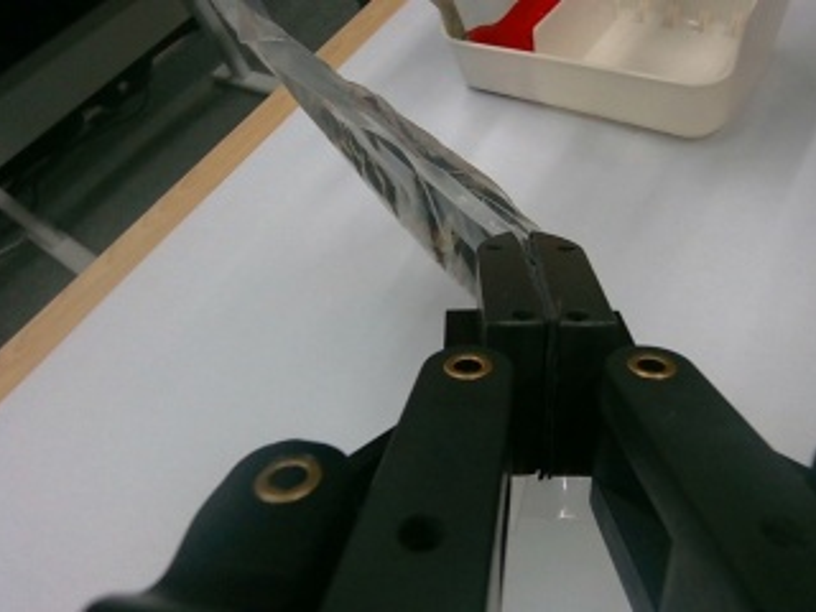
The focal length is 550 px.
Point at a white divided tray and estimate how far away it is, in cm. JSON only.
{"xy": [608, 39], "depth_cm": 45.1}
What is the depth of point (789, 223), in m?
0.33
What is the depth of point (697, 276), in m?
0.32
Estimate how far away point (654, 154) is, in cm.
37.9
